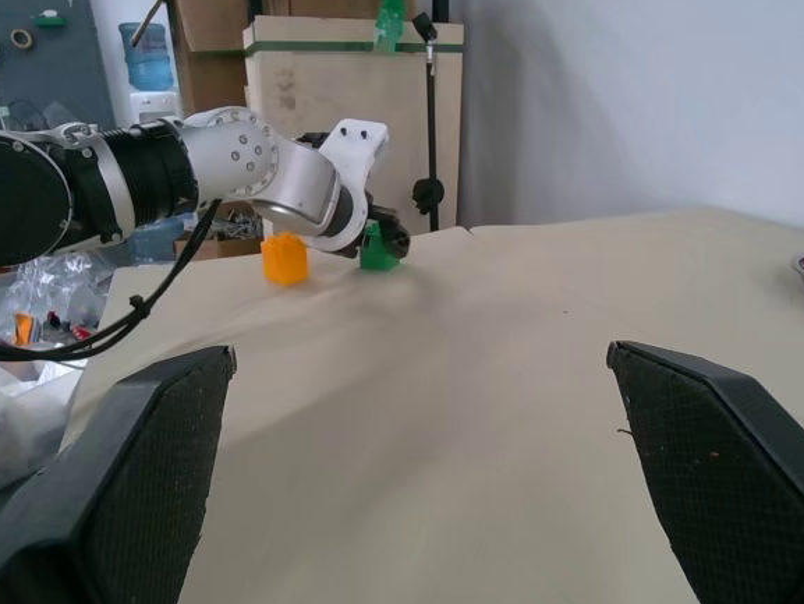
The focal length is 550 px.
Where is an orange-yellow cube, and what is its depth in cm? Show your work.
Pixel: (283, 260)
Endpoints: (262, 258), (307, 258)
Apparent size = 307 - 262 = 45 px
Actual size ≈ 4.4 cm
Depth = focal length * actual size / apparent size = 550 * 4.4 / 45 = 53.8 cm
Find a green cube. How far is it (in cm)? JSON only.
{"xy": [374, 250], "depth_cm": 57.0}
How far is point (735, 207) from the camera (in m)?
0.830
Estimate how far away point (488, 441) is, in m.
0.316
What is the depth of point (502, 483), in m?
0.283
